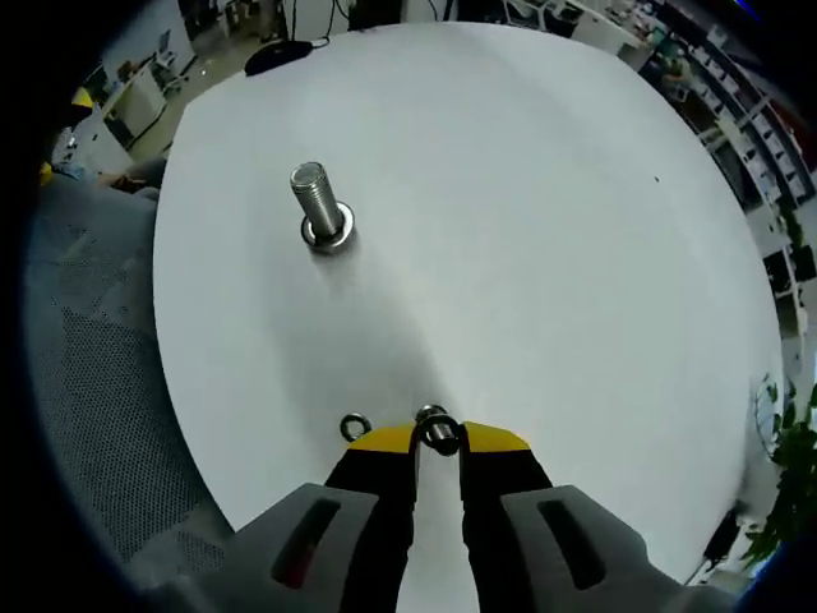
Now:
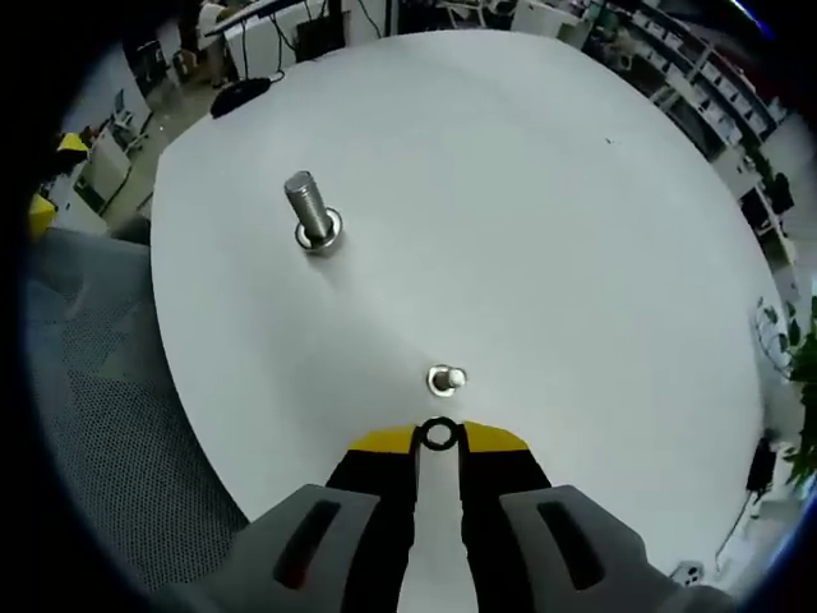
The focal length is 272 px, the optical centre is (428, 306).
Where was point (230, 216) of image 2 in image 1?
[240, 190]
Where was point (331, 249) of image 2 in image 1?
[339, 248]
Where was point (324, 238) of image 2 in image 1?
[333, 236]
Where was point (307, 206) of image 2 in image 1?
[315, 202]
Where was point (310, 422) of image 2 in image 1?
[290, 429]
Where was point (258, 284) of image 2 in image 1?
[257, 272]
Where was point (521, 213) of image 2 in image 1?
[554, 244]
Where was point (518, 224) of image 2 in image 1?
[549, 255]
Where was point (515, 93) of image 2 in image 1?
[568, 105]
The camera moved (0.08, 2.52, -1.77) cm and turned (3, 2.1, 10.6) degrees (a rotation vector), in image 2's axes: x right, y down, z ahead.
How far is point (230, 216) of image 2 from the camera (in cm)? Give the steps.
In image 1: (240, 190)
Lens distortion: too large to triangulate
Depth by eye ~ 19.5 cm
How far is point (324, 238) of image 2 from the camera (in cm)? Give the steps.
In image 1: (333, 236)
Lens distortion: too large to triangulate
Depth by eye ~ 17.8 cm
